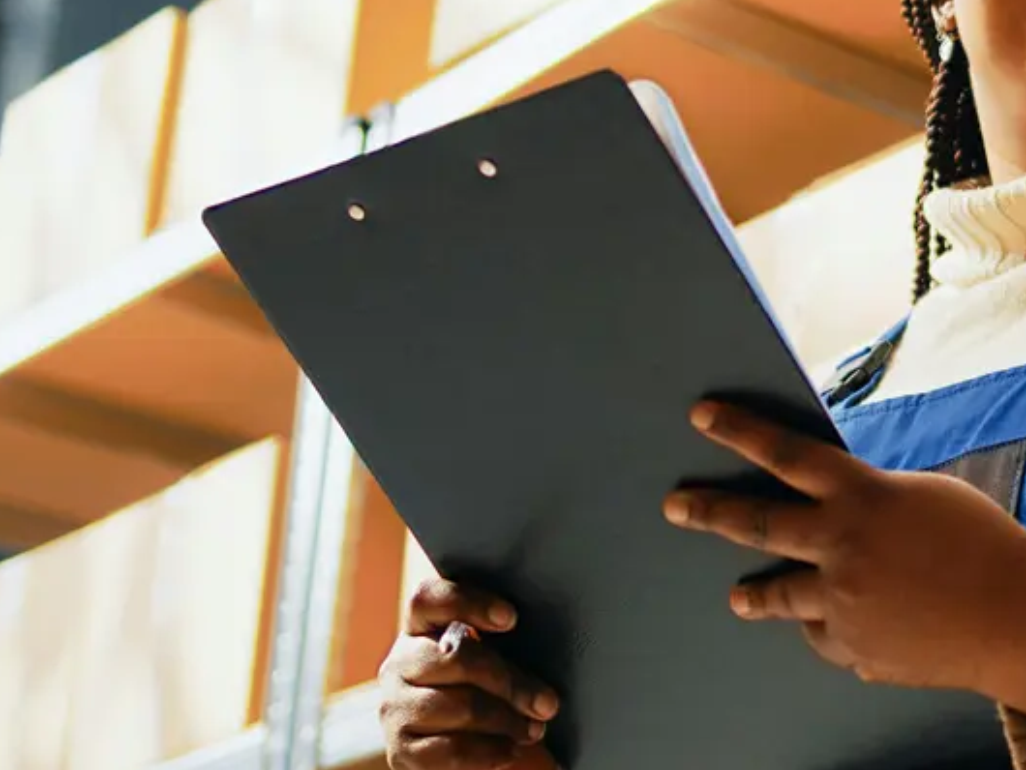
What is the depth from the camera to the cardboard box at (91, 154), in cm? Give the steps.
Edges: (179, 11), (31, 298)
Actual size parallel to the image plane ≈ 33.9 cm
Apparent size = √((179 − 31)² + (298 − 11)²) = 323 px
Focal length ≈ 2490 px
Depth = focal length × actual size ÷ apparent size = 2490 × 33.9 ÷ 323 = 261.3 cm
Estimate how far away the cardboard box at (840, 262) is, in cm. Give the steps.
Edges: (740, 243), (923, 144)
Actual size parallel to the image plane ≈ 14.8 cm
Apparent size = √((923 − 740)² + (243 − 144)²) = 208 px
Depth = focal length × actual size ÷ apparent size = 2490 × 14.8 ÷ 208 = 177.2 cm
